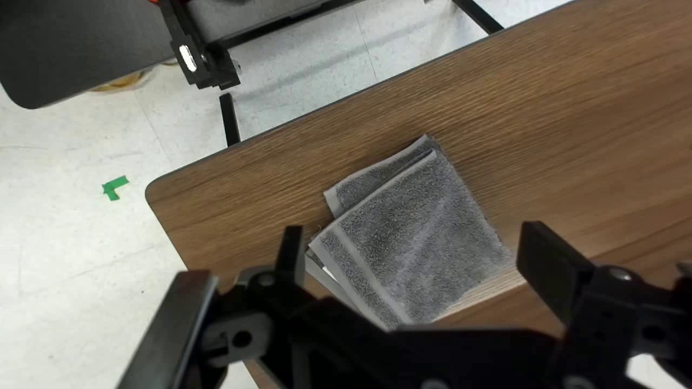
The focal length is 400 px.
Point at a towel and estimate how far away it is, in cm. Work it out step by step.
Position in the image: (409, 247)
Endpoints: (339, 283), (471, 194)
Apparent span = √((471 − 339)² + (283 − 194)²) = 159 px
Real span ≈ 17.3 cm
Distance = focal length × real span ÷ apparent span = 400 × 17.3 ÷ 159 = 43.5 cm
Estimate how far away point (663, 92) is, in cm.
41.6
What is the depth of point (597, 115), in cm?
41.9
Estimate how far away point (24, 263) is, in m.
1.16
